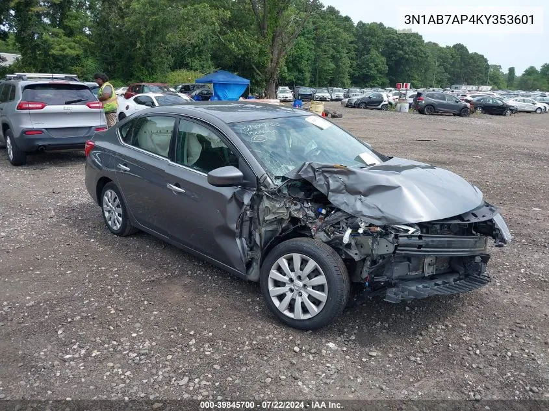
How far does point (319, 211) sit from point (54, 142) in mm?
7470

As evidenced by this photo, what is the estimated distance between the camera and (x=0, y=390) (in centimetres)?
295

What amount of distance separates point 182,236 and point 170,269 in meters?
0.48

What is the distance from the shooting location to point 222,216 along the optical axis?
3.92 m

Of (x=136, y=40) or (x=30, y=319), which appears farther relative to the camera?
(x=136, y=40)

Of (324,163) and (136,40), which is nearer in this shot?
(324,163)

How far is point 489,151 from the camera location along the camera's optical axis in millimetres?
13500

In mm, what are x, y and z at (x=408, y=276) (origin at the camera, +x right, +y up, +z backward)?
(998, -531, -3445)

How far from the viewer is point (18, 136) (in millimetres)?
9078

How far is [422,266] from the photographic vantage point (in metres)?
3.51

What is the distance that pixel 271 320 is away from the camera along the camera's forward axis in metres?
3.77

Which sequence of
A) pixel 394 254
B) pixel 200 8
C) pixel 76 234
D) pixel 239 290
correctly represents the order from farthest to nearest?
1. pixel 200 8
2. pixel 76 234
3. pixel 239 290
4. pixel 394 254

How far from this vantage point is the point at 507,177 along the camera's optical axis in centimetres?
951

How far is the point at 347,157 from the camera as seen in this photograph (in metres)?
4.44

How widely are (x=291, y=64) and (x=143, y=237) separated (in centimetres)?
6698

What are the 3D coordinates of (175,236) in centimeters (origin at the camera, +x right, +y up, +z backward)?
(-97, -30, -452)

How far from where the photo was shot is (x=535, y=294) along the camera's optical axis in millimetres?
4281

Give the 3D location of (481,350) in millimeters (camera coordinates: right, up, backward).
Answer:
(1521, -1067, -3416)

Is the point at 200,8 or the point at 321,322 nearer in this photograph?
the point at 321,322

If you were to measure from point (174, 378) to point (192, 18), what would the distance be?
32.7m

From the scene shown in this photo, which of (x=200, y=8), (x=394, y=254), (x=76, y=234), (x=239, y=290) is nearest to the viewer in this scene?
(x=394, y=254)

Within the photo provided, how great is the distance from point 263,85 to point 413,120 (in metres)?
20.3

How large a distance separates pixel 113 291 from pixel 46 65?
3222 cm
